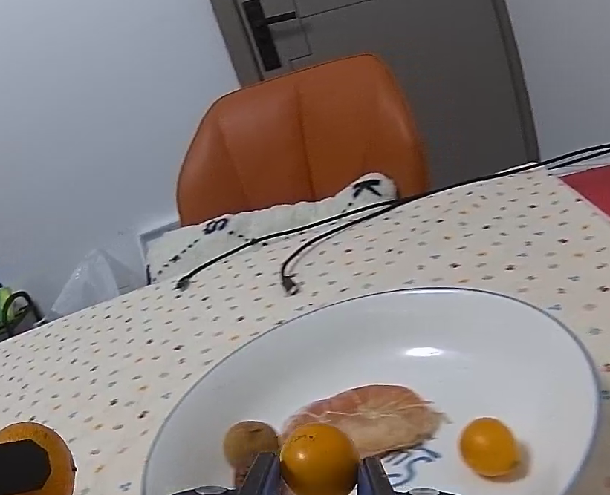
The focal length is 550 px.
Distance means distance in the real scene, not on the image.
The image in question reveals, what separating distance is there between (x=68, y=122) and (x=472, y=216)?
1.62m

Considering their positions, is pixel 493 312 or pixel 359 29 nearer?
pixel 493 312

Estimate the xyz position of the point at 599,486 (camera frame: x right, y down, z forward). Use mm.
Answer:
(123, 95, 190)

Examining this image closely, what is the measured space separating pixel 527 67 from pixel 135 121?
1277mm

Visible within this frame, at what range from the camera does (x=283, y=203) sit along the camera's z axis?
103.1 cm

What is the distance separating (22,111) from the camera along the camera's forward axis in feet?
5.63

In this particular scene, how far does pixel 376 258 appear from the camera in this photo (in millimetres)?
480

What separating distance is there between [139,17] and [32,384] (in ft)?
4.87

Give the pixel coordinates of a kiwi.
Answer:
[250, 441]

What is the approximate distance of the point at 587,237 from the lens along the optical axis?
39.2 centimetres

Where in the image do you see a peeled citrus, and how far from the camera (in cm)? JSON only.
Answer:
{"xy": [367, 415], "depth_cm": 25.3}

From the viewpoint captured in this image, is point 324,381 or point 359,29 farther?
point 359,29

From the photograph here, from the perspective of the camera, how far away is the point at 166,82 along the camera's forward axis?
1714 millimetres

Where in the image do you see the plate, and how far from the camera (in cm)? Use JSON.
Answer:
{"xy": [561, 335], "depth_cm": 23.5}

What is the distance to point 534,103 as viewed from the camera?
66.28 inches

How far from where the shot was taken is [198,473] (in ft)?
0.82

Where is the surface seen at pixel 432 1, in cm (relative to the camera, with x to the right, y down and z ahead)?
(39.5, -80.1, 163.0)

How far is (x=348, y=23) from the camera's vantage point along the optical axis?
1.66m

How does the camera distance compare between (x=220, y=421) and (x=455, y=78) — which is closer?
(x=220, y=421)

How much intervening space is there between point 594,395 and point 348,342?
15.3cm
